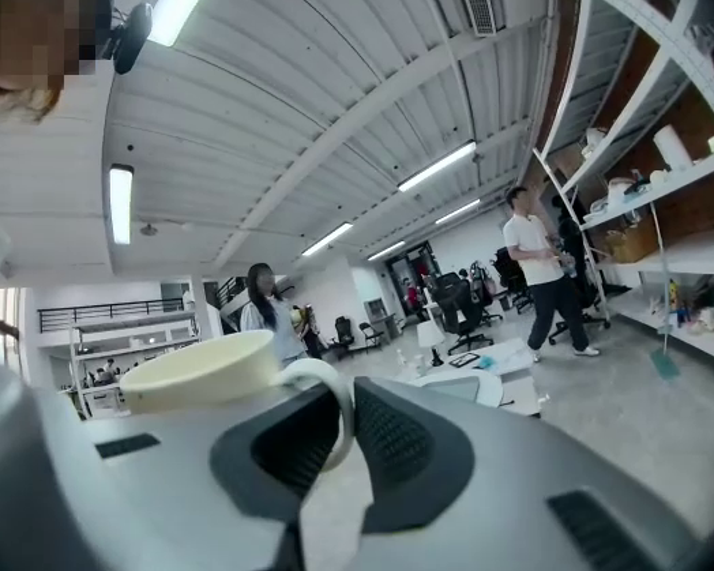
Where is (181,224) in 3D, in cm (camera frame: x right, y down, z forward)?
(-214.5, -74.0, 197.0)

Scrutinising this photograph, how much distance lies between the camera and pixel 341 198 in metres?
3.314

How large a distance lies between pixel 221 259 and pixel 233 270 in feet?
2.203

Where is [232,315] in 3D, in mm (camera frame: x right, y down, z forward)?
(-5053, 1268, 7508)

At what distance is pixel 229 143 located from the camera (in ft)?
5.144

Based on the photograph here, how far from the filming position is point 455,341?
3.415 metres

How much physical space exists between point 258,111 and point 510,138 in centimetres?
384.6

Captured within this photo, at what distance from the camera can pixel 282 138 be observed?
5.860ft

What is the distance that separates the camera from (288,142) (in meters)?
1.862

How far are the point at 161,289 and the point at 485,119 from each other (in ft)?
37.935

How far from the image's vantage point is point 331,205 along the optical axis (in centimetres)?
343.2

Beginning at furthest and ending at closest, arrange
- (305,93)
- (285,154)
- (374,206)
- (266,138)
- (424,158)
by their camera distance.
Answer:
(374,206) → (424,158) → (285,154) → (266,138) → (305,93)

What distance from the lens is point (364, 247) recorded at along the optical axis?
5.978 meters

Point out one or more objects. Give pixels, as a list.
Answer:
- cup (196, 372)

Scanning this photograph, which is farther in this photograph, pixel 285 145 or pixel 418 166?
pixel 418 166

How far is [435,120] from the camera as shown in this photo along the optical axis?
2.154 meters

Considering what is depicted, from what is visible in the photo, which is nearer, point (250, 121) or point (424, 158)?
point (250, 121)

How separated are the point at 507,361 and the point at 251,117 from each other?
2.829 meters
